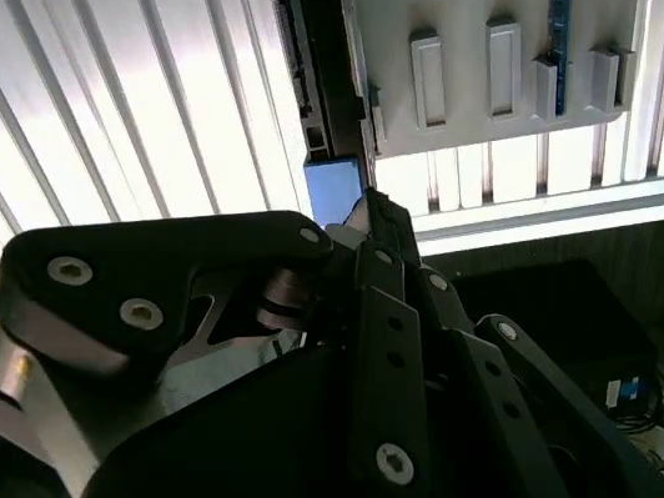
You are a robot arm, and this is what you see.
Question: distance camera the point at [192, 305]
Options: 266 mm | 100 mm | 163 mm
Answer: 100 mm

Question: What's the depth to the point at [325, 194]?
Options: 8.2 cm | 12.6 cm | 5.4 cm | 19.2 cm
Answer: 19.2 cm

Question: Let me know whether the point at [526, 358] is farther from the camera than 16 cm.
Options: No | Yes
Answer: No

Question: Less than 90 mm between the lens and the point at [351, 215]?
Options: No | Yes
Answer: No

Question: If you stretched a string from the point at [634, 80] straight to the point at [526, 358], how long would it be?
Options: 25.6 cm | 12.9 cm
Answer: 25.6 cm

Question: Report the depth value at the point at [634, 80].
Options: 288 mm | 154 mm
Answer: 288 mm

